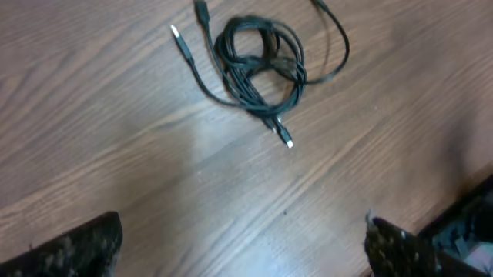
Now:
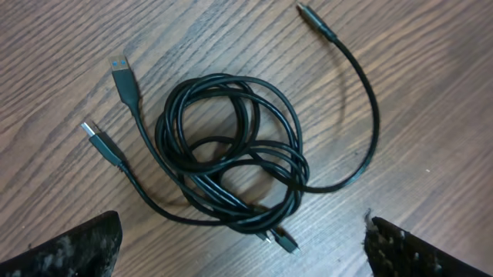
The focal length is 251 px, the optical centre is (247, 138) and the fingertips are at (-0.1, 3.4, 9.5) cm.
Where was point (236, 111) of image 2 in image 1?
[263, 41]
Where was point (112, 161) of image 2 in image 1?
[186, 54]
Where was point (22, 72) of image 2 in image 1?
out of view
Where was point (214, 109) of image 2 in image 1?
[250, 39]
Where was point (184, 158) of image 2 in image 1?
[233, 58]
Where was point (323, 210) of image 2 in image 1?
[310, 120]
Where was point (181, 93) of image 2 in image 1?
[236, 21]
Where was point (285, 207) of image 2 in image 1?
[288, 101]
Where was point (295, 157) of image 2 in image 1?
[299, 67]
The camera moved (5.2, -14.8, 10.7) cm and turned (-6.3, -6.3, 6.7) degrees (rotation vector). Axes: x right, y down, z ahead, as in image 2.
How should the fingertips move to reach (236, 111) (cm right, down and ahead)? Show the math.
Same point in image 1: (263, 41)
Lens distortion: small
Corrected for the turn = (263, 41) rotated by (6.3, 6.3, -6.7) degrees = (279, 3)
Shift in y = 3 - 111 = -108 px
Pixels from centre = 3 - 138 = -135 px
Depth = (focal length * move down - pixels from centre * move ahead) / shift = (251 * (-14.8) - (-135) * 10.7) / (-108) = (-3714.8 - (-1444.5)) / (-108) = -2270.3 / (-108) = 21.0 cm
Right of the camera = (x - centre x) * depth / focal length = (236 - 247) * 21.0 / 251 = -0.9 cm
Down from the camera = (y - centre y) * depth / focal length = (111 - 138) * 21.0 / 251 = -2.3 cm
Offset = (right, down, depth) - fingertips = (-0.9, -2.3, 21.0) - (-0.1, 3.4, 9.5) = (-0.8, -5.7, 11.5) cm
If I closed now, would that point be between the fingertips? no
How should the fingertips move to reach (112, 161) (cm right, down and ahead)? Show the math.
Same point in image 1: (186, 54)
Lens distortion: small
Corrected for the turn = (186, 54) rotated by (6.3, 6.3, -6.7) degrees = (201, 31)
Shift in y = 31 - 161 = -130 px
Pixels from centre = 31 - 138 = -107 px
Depth = (focal length * move down - pixels from centre * move ahead) / shift = (251 * (-14.8) - (-107) * 10.7) / (-130) = (-3714.8 - (-1144.9)) / (-130) = -2569.9 / (-130) = 19.8 cm
Right of the camera = (x - centre x) * depth / focal length = (112 - 247) * 19.8 / 251 = -10.6 cm
Down from the camera = (y - centre y) * depth / focal length = (161 - 138) * 19.8 / 251 = 1.8 cm
Offset = (right, down, depth) - fingertips = (-10.6, 1.8, 19.8) - (-0.1, 3.4, 9.5) = (-10.5, -1.6, 10.3) cm
If I closed now, would that point be between the fingertips? no
